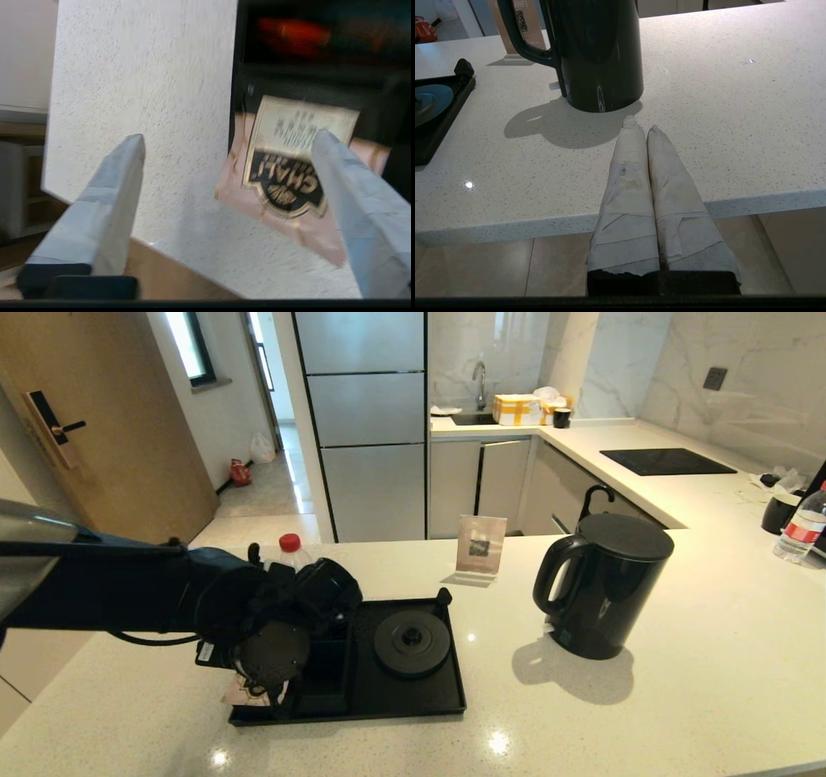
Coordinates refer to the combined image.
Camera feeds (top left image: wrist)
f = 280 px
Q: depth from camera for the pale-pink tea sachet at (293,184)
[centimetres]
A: approx. 16.4 centimetres
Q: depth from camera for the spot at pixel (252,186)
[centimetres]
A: approx. 17.8 centimetres
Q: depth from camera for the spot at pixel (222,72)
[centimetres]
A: approx. 26.9 centimetres
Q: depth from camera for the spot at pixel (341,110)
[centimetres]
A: approx. 14.5 centimetres
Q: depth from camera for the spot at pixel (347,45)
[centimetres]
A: approx. 14.0 centimetres
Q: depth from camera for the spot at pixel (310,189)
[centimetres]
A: approx. 16.0 centimetres
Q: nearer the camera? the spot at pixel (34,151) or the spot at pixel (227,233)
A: the spot at pixel (227,233)
